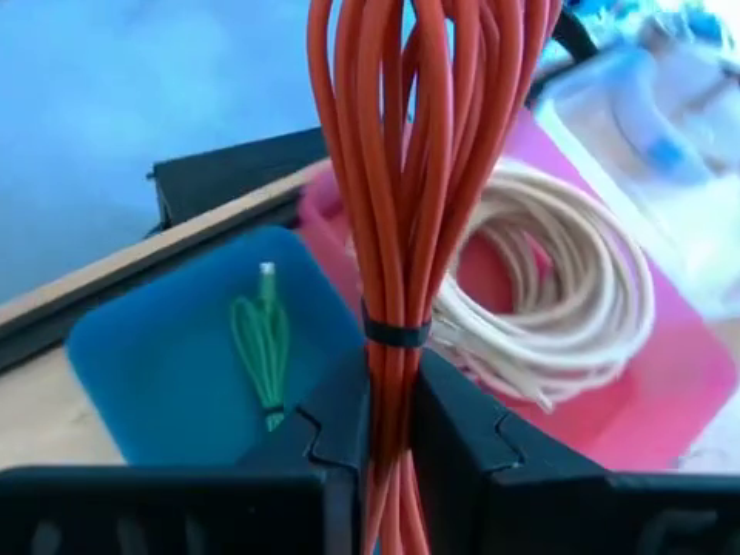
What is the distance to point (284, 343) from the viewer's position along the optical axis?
30.5 centimetres

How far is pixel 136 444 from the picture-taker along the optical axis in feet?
0.821

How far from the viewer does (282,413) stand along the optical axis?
0.963 ft

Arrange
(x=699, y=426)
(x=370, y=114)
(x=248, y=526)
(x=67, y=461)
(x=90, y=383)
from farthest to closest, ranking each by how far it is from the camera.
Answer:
(x=699, y=426) → (x=67, y=461) → (x=90, y=383) → (x=370, y=114) → (x=248, y=526)

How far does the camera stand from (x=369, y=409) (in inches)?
3.04

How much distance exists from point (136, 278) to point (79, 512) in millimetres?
289

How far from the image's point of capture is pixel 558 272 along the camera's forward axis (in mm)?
351

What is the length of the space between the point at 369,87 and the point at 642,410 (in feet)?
1.184

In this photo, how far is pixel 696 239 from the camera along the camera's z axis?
0.460 meters

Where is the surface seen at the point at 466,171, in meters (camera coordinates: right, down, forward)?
(0.017, -0.018, 0.088)

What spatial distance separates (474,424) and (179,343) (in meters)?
0.256

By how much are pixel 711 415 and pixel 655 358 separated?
0.189ft

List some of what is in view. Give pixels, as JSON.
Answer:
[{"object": "green cable", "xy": [264, 339]}, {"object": "black tie", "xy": [396, 333]}]

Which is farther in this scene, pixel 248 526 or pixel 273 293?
pixel 273 293

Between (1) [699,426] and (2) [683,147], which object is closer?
(1) [699,426]

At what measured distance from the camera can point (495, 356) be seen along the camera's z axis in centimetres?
28.7

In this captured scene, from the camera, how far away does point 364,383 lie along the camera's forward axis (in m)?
0.086

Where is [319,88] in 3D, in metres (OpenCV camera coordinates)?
(-0.009, -0.032, 0.084)
